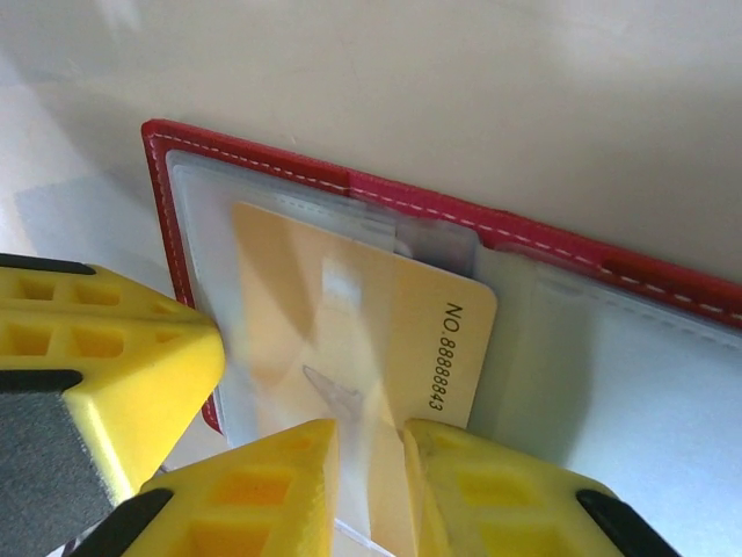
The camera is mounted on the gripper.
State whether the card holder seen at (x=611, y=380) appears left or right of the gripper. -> right
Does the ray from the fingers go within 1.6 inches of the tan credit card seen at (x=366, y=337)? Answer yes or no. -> yes
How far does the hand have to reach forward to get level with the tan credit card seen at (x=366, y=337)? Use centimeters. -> approx. 0.6 centimeters
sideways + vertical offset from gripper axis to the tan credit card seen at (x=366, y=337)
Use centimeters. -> left 0.2 centimeters; up 2.2 centimeters
